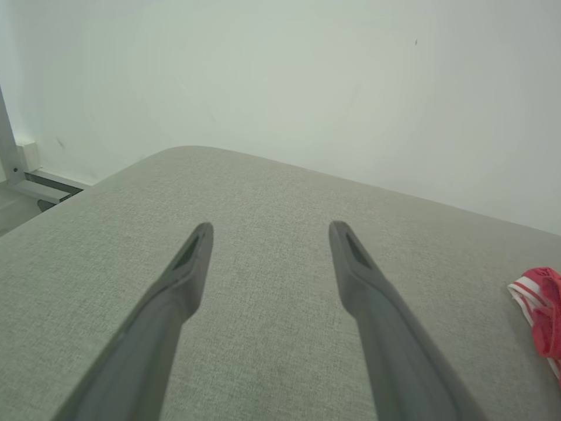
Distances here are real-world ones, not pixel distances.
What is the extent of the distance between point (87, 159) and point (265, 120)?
54.9cm

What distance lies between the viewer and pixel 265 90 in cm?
63.7

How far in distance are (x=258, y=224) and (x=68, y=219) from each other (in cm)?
20.9

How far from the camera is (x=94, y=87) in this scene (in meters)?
0.703

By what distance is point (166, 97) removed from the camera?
2.237 feet

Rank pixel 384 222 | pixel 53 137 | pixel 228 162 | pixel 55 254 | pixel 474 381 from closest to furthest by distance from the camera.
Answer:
1. pixel 474 381
2. pixel 55 254
3. pixel 384 222
4. pixel 228 162
5. pixel 53 137

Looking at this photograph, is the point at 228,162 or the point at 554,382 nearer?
the point at 554,382

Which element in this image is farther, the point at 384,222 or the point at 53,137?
the point at 53,137

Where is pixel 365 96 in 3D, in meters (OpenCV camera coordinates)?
(0.178, -0.239, 0.608)

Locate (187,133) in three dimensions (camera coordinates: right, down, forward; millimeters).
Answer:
(-236, -195, 713)

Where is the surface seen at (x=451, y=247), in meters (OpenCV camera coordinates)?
(0.208, 0.045, 0.348)

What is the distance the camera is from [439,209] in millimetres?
454

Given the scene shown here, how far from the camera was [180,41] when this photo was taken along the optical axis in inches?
24.54

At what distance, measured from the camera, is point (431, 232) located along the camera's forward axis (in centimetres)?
37.3

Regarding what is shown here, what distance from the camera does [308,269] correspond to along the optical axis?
272mm

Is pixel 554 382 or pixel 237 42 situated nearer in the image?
pixel 554 382

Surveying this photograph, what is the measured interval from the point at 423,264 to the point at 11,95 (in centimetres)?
109.7

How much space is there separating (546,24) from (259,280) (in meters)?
0.676

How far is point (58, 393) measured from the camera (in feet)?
0.526

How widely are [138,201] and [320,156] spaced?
1.477 feet

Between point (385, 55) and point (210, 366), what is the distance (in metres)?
0.617

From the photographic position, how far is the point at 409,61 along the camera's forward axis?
56.8 cm

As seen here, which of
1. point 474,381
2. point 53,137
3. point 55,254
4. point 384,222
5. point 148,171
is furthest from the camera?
point 53,137
